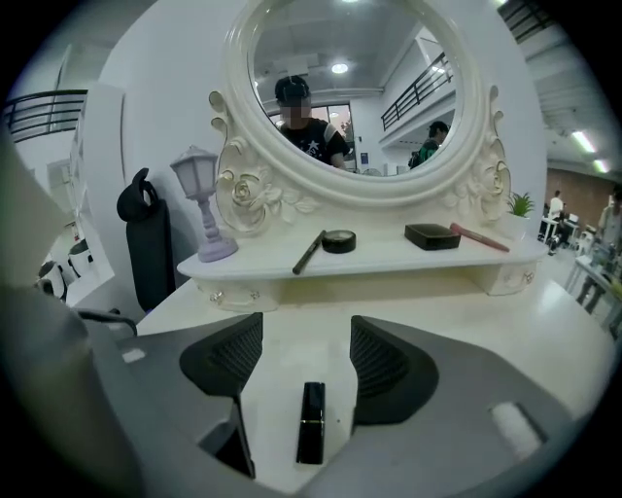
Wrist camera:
d(point x=388, y=135, the shelf at x=254, y=266) - 193.8 inches.
range offset point x=238, y=164 behind the shelf at x=254, y=266 - 2.3 inches.
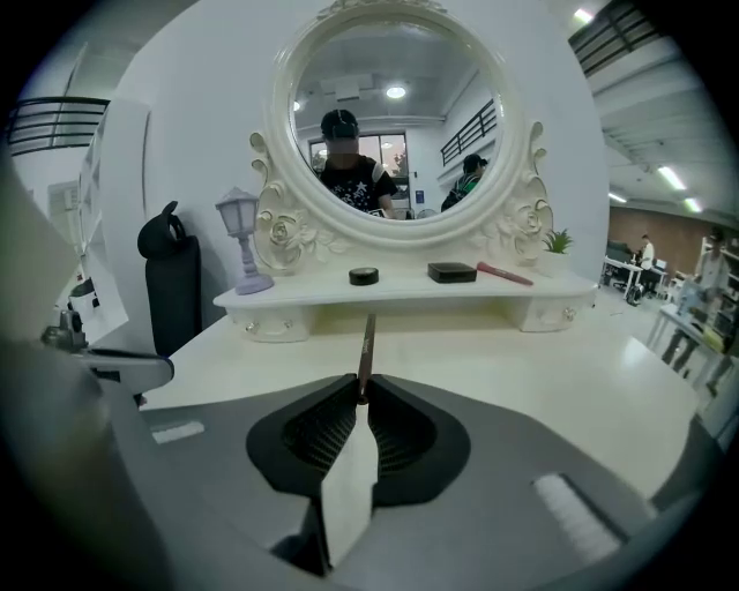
d(point x=223, y=264, the raised shelf at x=299, y=294) - 17.7 inches.
range offset point x=226, y=289 behind the raised shelf at x=299, y=294 - 10.3 inches.
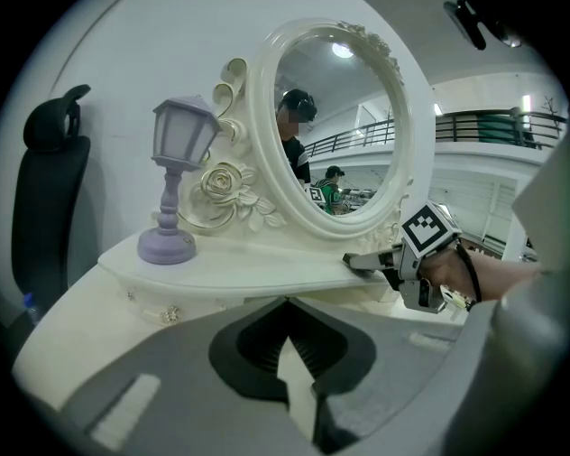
d(point x=389, y=126, point x=366, y=284) - 187.1 inches.
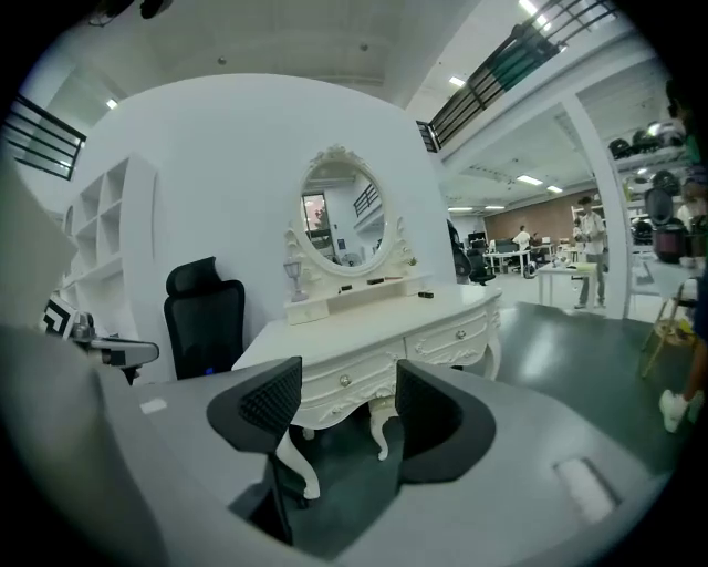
d(the black chair at x=204, y=321, the white dressing table at x=355, y=327) - 28.7 inches.
